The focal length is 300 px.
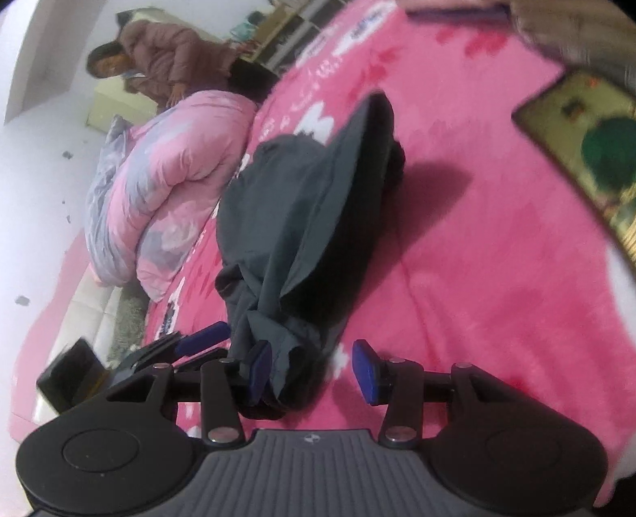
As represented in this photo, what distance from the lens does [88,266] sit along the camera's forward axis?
1.281 meters

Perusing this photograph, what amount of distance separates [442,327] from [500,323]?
3.1 centimetres

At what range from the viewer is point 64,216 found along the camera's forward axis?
1366mm

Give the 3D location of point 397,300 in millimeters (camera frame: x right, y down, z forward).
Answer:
(45, 24, 167)

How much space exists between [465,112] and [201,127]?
790 mm

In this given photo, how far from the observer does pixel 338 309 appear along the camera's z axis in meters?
0.198

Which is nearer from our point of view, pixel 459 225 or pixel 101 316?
pixel 459 225

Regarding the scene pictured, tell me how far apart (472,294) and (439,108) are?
0.166m

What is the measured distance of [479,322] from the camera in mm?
121

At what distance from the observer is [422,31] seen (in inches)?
12.00

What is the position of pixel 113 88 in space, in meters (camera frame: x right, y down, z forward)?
(-1.500, -1.288, 1.602)

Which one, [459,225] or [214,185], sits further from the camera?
[214,185]

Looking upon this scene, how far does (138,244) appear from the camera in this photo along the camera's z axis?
909 millimetres

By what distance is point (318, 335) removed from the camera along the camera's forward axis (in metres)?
0.197

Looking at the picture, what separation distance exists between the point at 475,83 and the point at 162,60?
1.375 m

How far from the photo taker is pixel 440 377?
85 millimetres

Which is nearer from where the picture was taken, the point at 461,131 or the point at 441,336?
the point at 441,336
